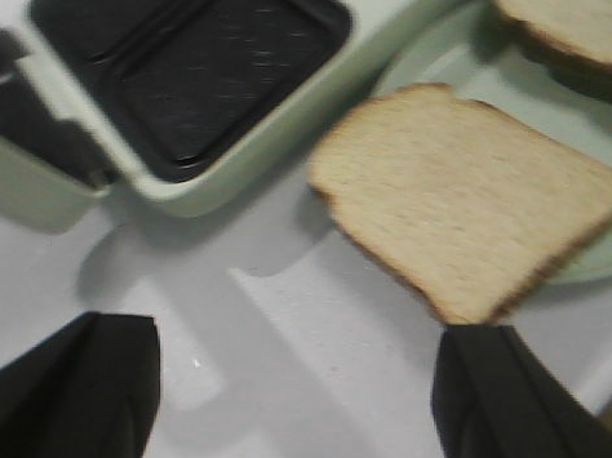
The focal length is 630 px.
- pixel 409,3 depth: 34 cm
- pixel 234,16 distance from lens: 38 cm
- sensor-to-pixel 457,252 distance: 29 cm
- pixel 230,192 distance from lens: 35 cm
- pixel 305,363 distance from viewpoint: 32 cm
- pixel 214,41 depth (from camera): 37 cm
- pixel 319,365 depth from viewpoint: 32 cm
